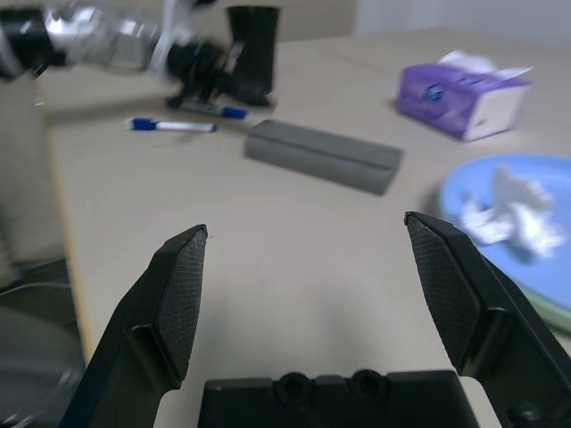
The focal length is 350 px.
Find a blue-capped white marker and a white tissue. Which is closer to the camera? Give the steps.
Blue-capped white marker: pixel (137, 124), depth ≈ 41.4 cm
White tissue: pixel (468, 62), depth ≈ 46.1 cm
Compare the depths: 41.4 < 46.1
Closer: blue-capped white marker
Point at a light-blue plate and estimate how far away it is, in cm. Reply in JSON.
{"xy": [544, 278], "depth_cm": 24.0}
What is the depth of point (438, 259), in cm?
10.0
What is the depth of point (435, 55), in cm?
81.8
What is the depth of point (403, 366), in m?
0.191
